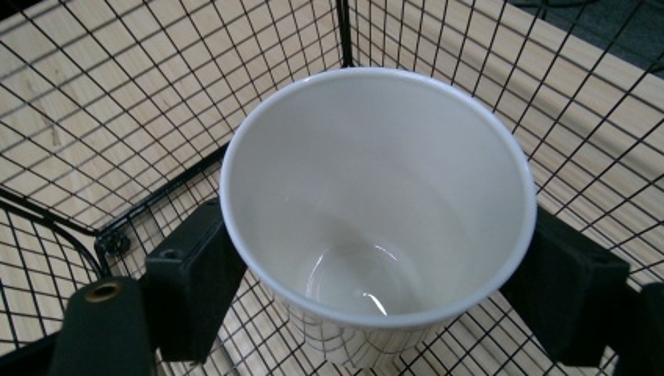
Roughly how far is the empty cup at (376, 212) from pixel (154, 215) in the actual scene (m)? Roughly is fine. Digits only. 0.15
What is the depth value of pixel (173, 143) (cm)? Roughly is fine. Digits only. 24
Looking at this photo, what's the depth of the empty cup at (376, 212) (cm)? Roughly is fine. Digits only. 13
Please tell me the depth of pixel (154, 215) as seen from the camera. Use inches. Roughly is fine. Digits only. 8
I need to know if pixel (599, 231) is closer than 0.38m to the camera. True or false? true
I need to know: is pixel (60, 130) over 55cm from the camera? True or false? false
